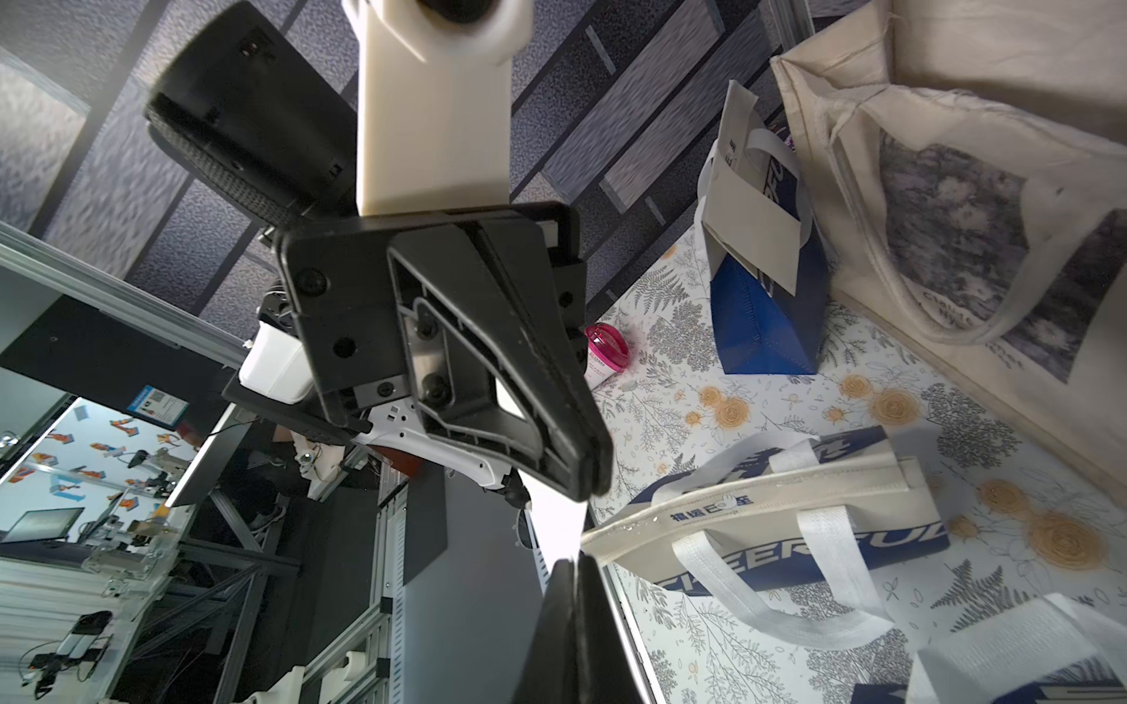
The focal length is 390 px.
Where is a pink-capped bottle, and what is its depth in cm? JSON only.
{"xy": [608, 355], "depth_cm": 67.1}
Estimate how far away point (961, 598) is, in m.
0.330
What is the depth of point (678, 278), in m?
0.722
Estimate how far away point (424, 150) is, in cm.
11.9
